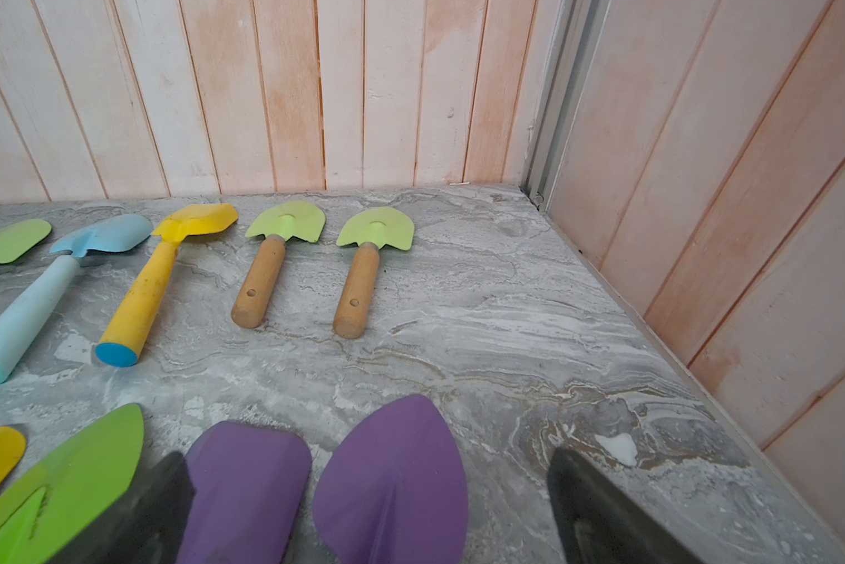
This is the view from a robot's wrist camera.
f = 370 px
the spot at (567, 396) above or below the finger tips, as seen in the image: Above.
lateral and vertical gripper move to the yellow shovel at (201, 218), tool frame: 166 millimeters left / 37 millimeters down.
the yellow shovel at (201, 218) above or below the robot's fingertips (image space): Above.
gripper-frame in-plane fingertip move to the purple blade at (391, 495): 7 millimeters right / 81 millimeters down.
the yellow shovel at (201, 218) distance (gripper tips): 317 millimeters.
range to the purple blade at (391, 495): 173 millimeters.
